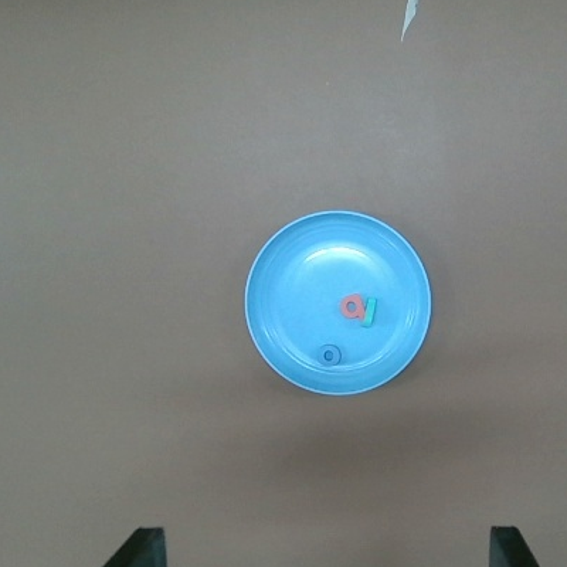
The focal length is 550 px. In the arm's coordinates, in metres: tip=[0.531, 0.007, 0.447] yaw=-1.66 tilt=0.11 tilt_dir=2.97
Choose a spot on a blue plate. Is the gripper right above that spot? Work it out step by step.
Blue plate: at (339, 302)
Going straight down, the gripper lands at: (358, 307)
Offset right in the picture ≈ -0.022 m
Offset up in the picture ≈ 0.005 m
Picture right, in the arm's axes = (cos(yaw), sin(yaw)) = (cos(-1.66), sin(-1.66)) = (-0.089, -0.996)
Picture up, in the arm's axes = (-sin(yaw), cos(yaw)) = (0.996, -0.089)
Move = offset right × picture right + offset up × picture up = -0.022 × (-0.089, -0.996) + 0.005 × (0.996, -0.089) = (0.007, 0.021) m
Target = tip + move = (0.531, 0.007) + (0.007, 0.021) = (0.538, 0.028) m
Distance to move = √(0.007² + 0.021²) = 0.022 m
Lined up (within 0.02 m)? 0.022 ≥ 0.02, so no
